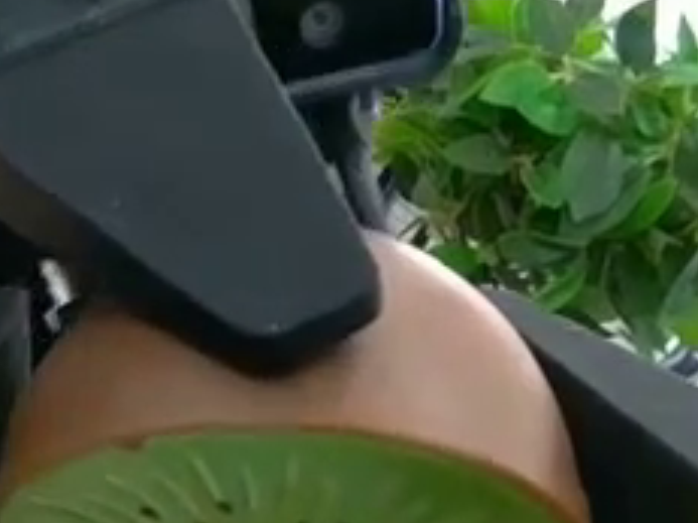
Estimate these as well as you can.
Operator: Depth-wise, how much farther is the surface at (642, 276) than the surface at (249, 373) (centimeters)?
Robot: 37.4 cm
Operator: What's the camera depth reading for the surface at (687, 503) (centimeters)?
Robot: 7.4 cm
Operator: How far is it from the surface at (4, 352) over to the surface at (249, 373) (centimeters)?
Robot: 3.2 cm
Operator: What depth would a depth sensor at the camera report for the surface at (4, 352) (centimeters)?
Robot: 9.0 cm
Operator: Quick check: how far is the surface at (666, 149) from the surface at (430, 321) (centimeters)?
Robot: 38.1 cm
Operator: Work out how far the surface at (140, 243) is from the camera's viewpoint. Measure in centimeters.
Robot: 7.1 cm
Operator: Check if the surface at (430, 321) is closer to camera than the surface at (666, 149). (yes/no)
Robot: yes
